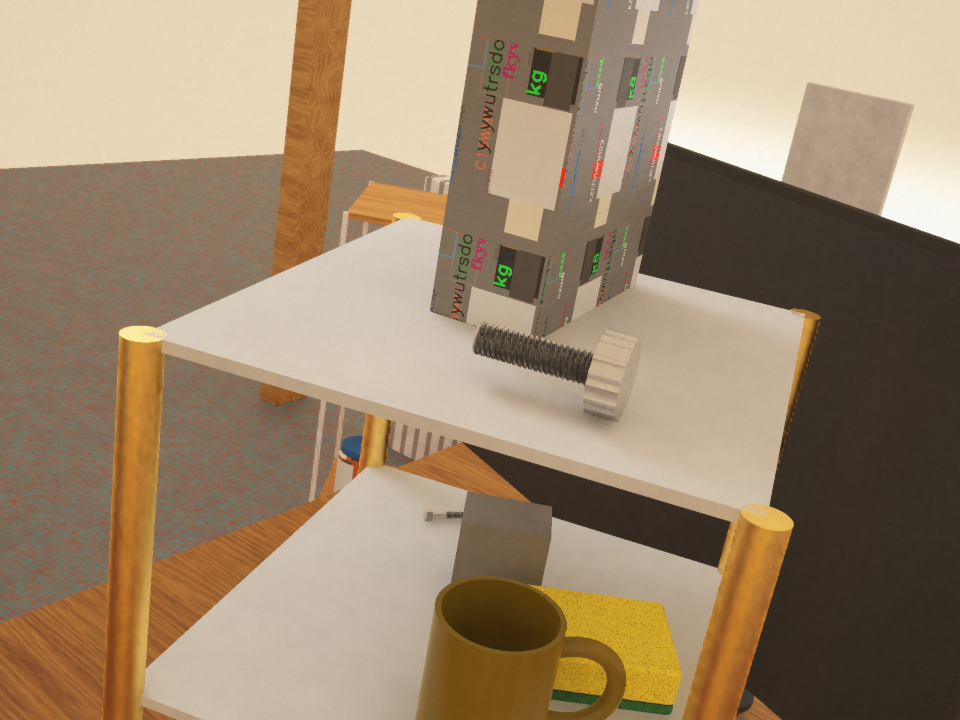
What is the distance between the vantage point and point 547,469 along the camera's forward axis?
1.05 m

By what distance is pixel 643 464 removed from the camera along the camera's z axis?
436mm

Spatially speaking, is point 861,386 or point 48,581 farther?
point 48,581

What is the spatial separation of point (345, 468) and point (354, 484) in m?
1.18

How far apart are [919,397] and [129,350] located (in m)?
0.49

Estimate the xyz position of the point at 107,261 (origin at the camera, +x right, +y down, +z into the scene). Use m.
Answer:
(-1.395, -0.369, 4.031)

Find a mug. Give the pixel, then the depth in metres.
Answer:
[500,675], 0.499 metres

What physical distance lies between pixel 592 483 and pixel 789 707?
267 millimetres

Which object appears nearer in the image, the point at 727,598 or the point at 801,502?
the point at 727,598

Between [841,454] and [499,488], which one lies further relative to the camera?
[499,488]

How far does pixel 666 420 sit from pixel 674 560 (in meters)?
0.30

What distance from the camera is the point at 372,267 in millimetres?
630

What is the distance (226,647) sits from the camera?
59.1 centimetres

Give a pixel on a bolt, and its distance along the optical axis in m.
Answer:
(440, 515), 0.755 m

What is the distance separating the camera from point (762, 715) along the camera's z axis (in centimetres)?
93.7

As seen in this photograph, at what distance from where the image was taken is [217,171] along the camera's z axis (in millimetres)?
5668

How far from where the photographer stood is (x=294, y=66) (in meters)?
2.78

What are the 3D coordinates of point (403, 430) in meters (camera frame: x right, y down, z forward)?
(-0.206, 0.190, 2.905)

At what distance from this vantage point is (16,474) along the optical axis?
98.83 inches
